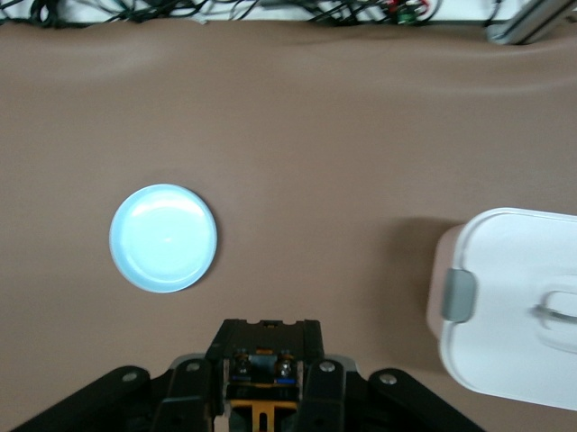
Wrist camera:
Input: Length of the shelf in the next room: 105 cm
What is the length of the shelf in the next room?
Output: The shelf in the next room is 105 cm long.
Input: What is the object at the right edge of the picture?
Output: A container with a white lid
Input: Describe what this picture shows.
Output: A black robot gripper reaches over a brown surface with a light blue round dish on the left, a white-lidded container on the right, and cables along the top edge.
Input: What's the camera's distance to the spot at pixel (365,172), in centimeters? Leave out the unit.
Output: 59.1
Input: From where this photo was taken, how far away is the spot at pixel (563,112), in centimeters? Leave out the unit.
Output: 57.0
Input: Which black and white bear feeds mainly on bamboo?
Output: The giant panda
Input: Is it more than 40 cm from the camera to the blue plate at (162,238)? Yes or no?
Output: yes
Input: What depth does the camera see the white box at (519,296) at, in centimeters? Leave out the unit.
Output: 42.7
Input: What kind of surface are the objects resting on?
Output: They are resting on a smooth, plain brown surface.
